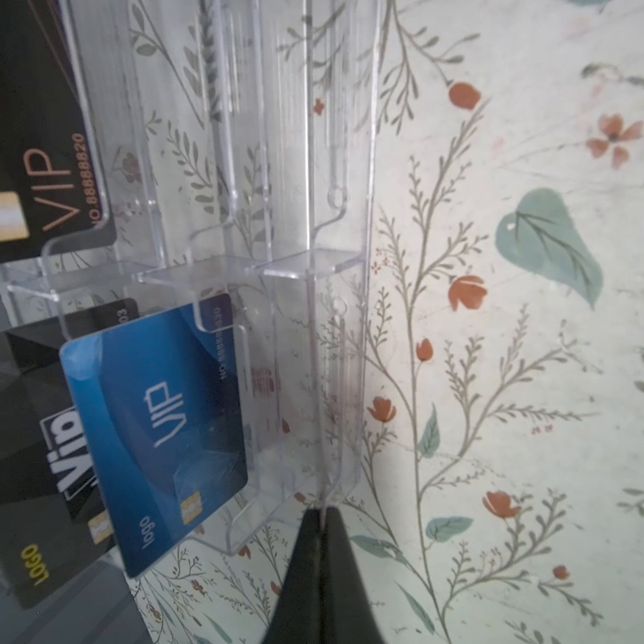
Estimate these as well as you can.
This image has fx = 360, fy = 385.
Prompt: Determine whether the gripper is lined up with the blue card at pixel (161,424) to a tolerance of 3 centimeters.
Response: no

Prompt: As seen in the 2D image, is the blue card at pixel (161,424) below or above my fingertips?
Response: above

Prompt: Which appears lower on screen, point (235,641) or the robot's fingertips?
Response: point (235,641)

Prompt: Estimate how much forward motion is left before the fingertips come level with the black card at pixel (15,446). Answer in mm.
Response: 11 millimeters

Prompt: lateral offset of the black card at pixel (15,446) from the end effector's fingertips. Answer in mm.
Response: 83 millimeters left

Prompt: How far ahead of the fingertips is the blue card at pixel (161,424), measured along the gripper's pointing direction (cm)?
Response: 2.7 centimeters

